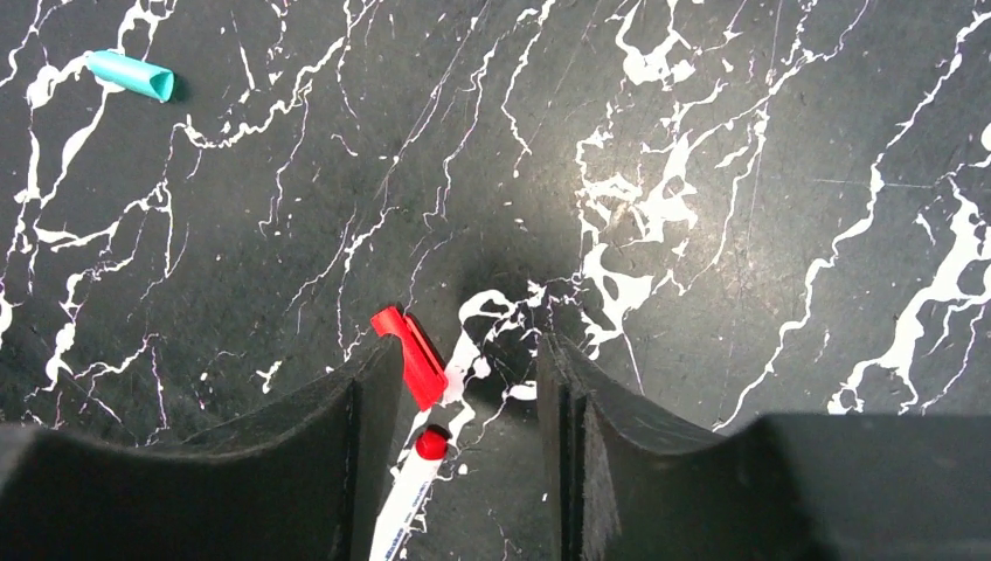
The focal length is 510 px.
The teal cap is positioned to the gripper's left.
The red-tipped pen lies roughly 10 cm from the fingertips.
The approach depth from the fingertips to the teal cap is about 11 cm.
